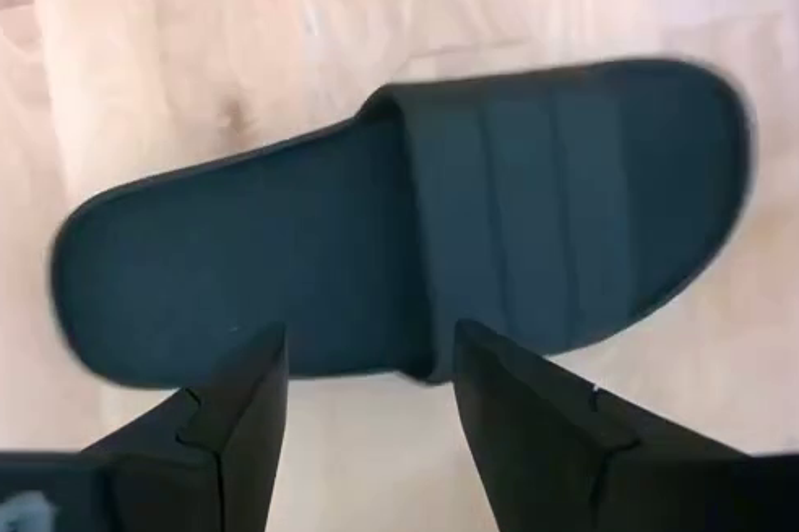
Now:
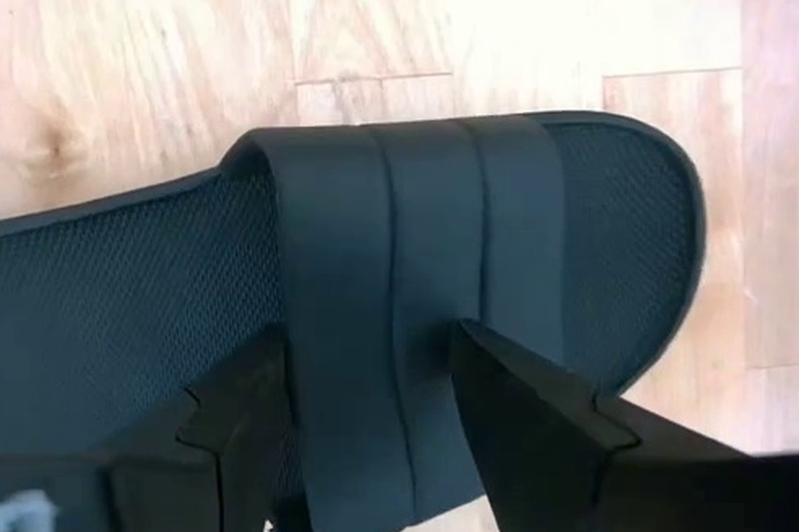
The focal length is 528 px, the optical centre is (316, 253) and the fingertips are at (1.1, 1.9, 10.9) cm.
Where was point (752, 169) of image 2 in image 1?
out of view
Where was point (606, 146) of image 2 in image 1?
[661, 87]
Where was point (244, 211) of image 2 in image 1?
[377, 146]
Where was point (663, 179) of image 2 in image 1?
[713, 108]
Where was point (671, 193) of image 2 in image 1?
[721, 120]
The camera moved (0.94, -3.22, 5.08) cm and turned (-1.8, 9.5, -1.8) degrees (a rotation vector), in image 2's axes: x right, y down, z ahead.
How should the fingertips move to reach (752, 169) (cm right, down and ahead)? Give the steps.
Same point in image 1: out of view, so can't triangulate
Depth by eye: about 17.4 cm
Right of the camera: about 14.6 cm
Down from the camera: about -2.8 cm
Offset = (right, down, depth) - fingertips = (14.6, -2.8, 17.4) - (1.1, 1.9, 10.9) = (13.5, -4.7, 6.5) cm
Between the fingers? no
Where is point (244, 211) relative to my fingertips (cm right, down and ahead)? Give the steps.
Same point in image 1: (377, 146)
Lens distortion: small
Without the rotation = (377, 146) rotated by (1.8, -9.5, 1.8) degrees = (293, 130)
Shift in y = 130 - 211 = -81 px
Pixels from centre = 130 - 253 = -123 px
Depth = (focal length * move down - pixels from centre * move ahead) / shift = (528 * (-3.22) - (-123) * 5.08) / (-81) = (-1700.16 - (-624.84)) / (-81) = -1075.32 / (-81) = 13.3 cm
Right of the camera = (x - centre x) * depth / focal length = (244 - 316) * 13.3 / 528 = -1.8 cm
Down from the camera = (y - centre y) * depth / focal length = (211 - 253) * 13.3 / 528 = -1.1 cm
Offset = (right, down, depth) - fingertips = (-1.8, -1.1, 13.3) - (1.1, 1.9, 10.9) = (-2.9, -3.0, 2.4) cm
Between the fingers? no
